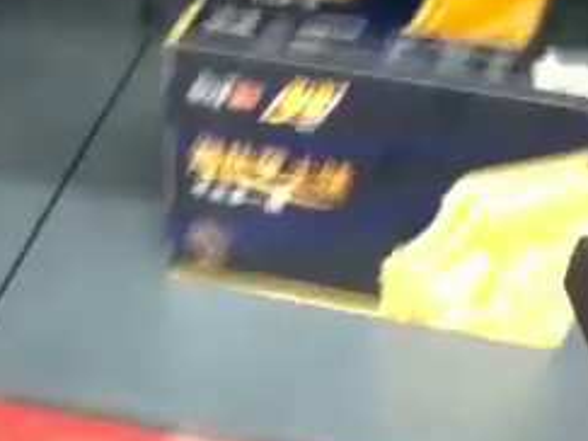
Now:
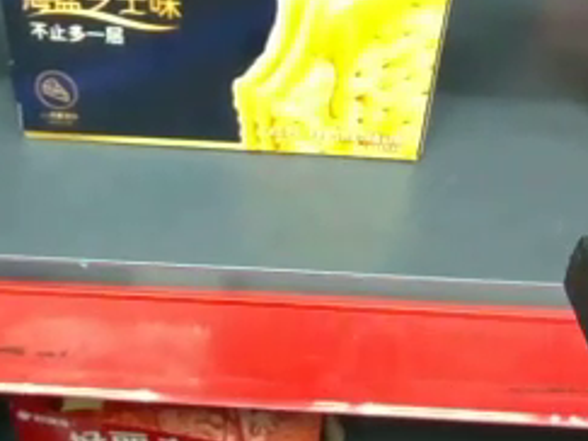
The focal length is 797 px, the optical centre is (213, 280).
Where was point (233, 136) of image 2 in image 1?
[374, 304]
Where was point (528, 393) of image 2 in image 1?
out of view
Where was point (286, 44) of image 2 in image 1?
[446, 233]
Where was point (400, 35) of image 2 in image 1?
[562, 239]
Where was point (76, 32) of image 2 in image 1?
[235, 198]
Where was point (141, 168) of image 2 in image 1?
[280, 325]
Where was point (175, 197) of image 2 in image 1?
[313, 365]
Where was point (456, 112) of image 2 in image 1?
out of view
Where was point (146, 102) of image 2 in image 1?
[293, 263]
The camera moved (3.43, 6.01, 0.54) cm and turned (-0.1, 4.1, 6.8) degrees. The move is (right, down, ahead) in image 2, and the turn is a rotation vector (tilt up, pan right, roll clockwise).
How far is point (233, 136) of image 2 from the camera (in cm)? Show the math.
Same point in image 1: (374, 304)
Lens distortion: small
Without the rotation = (374, 304) rotated by (0.1, -4.1, -6.8) degrees = (317, 287)
Parallax in y = 287 - 136 = 151 px
Pixels from centre = 287 - 280 = 7 px
Depth = (focal length * move down - pixels from centre * move ahead) / parallax = (797 * 6.01 - 7 * 0.54) / 151 = (4789.97 - 3.78) / 151 = 4786.19 / 151 = 31.7 cm
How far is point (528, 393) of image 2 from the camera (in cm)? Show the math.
Same point in image 1: out of view, so can't triangulate
Estimated depth ≈ 27.1 cm
